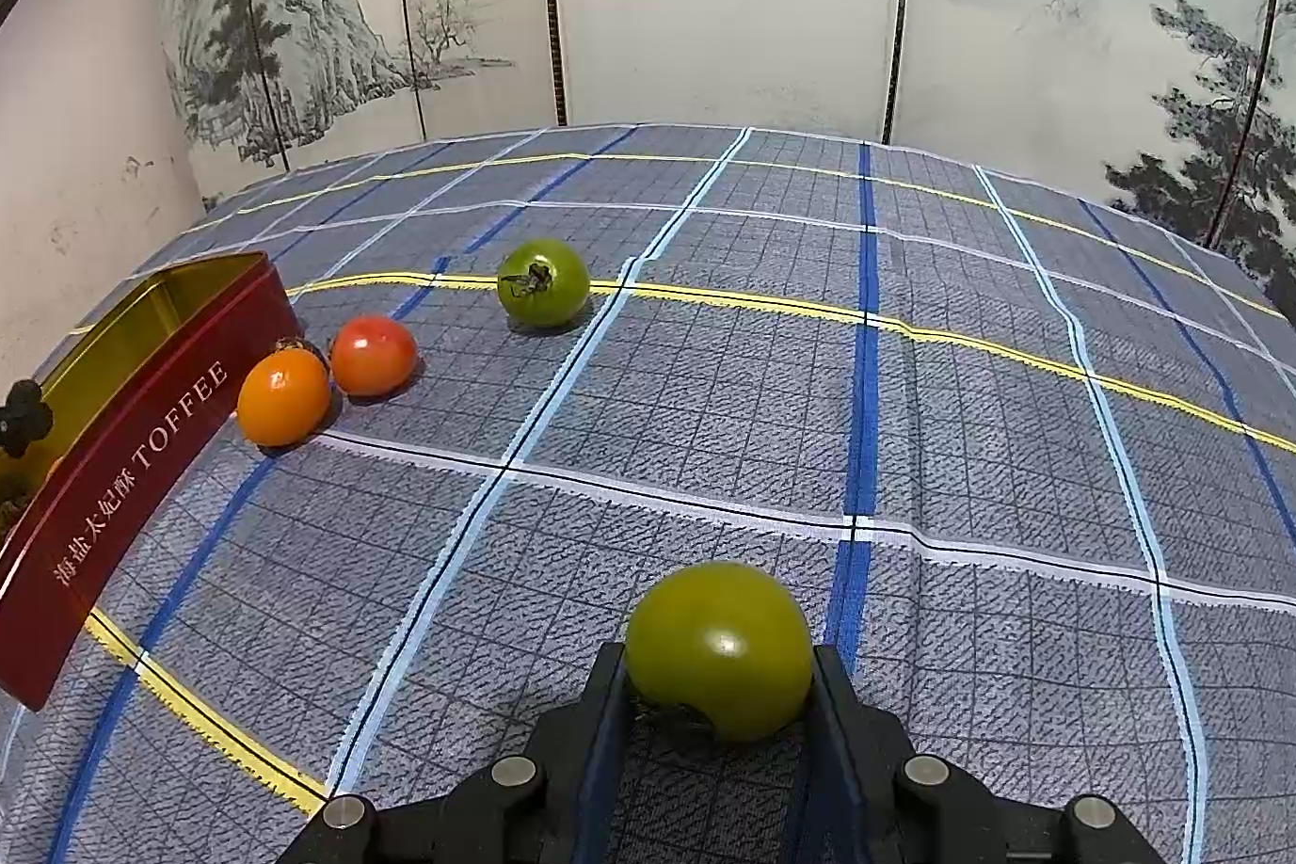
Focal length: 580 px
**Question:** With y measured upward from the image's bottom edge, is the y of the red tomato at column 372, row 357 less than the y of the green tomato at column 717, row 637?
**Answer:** no

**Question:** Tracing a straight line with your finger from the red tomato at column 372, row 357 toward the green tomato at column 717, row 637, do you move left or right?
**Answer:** right

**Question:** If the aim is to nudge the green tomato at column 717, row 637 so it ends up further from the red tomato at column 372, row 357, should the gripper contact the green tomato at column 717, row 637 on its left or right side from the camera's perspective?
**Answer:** left

